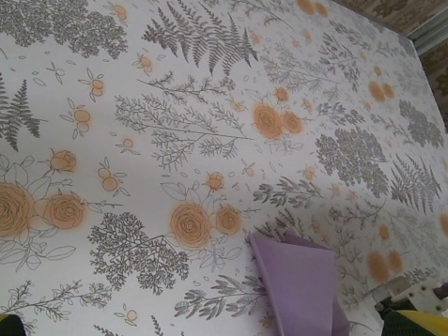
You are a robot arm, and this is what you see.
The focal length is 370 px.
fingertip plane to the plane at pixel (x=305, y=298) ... 18.4 cm
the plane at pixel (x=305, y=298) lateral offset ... Right 9.6 cm
